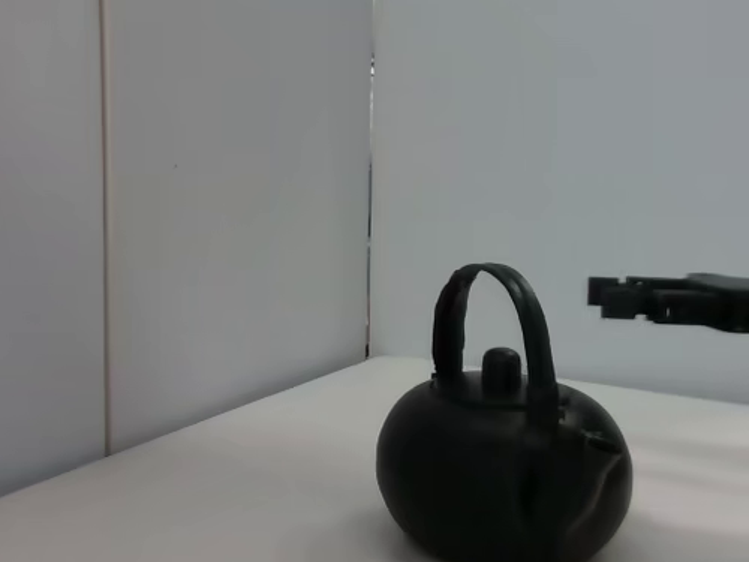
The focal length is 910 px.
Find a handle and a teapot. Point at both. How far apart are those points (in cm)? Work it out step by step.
Handle: pixel (451, 306), depth: about 47.9 cm
Teapot: pixel (504, 469), depth: about 43.9 cm
Gap across the image: about 7.7 cm
Depth gap = 47.9 - 43.9 = 4.0 cm
Total distance = sqrt(gap across the image^2 + depth gap^2) = sqrt(7.7^2 + 4.0^2) = 8.7 cm
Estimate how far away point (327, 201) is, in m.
0.895
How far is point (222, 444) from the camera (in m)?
0.684
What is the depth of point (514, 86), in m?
0.872
